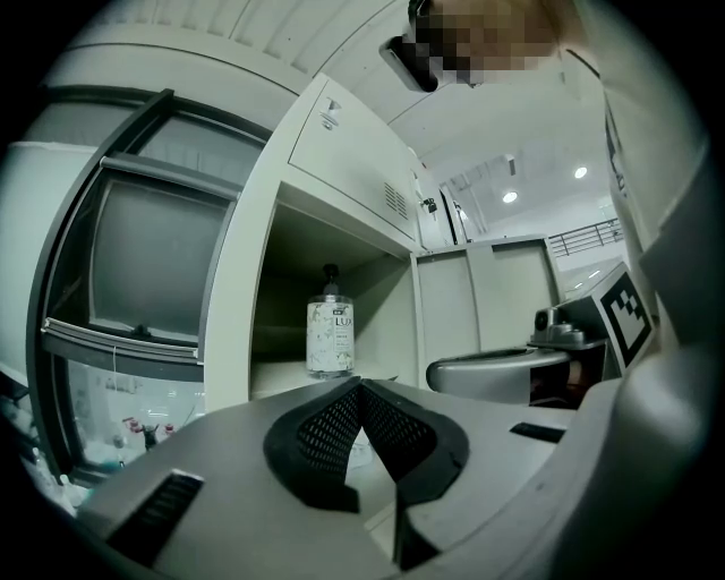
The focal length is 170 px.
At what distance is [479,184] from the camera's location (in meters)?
3.72

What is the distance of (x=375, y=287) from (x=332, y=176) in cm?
24.6

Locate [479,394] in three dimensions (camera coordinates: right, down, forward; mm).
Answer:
(71, 64, 83)

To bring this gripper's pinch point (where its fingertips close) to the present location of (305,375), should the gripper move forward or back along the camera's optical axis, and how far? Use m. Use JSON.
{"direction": "forward", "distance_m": 0.110}

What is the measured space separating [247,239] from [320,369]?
0.568 ft

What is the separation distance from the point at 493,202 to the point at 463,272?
5.91 m

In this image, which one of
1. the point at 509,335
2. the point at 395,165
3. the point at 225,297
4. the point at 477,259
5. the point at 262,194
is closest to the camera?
the point at 225,297

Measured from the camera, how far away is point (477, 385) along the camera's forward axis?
0.279 feet

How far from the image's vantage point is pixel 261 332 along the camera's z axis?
454 mm

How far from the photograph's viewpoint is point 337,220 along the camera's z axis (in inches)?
8.24

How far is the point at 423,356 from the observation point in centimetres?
26.1

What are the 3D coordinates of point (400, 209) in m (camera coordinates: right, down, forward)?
(0.073, -0.159, 0.311)

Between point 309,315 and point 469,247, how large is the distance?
278 mm

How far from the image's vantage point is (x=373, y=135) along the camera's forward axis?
31.3 cm

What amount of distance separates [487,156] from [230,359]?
1886 mm

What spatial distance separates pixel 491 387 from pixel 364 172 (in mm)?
314

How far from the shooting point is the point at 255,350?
43.6cm

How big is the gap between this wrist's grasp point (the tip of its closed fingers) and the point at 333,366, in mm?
122

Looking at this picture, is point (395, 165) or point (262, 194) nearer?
point (262, 194)

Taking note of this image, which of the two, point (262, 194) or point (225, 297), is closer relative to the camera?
point (225, 297)

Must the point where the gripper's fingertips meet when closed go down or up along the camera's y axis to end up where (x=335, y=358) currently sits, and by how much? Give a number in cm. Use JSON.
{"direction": "down", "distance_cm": 3.8}

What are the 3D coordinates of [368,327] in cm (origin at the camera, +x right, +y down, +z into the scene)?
(1.3, 8.6, 38.0)

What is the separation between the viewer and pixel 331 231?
278 mm

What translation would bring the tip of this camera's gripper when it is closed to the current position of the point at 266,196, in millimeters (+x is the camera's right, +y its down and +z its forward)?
(-95, -138, 22)

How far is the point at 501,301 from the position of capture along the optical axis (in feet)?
0.74

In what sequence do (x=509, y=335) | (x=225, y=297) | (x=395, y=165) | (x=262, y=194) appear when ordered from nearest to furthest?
(x=225, y=297), (x=262, y=194), (x=509, y=335), (x=395, y=165)

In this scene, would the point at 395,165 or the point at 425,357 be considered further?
the point at 395,165
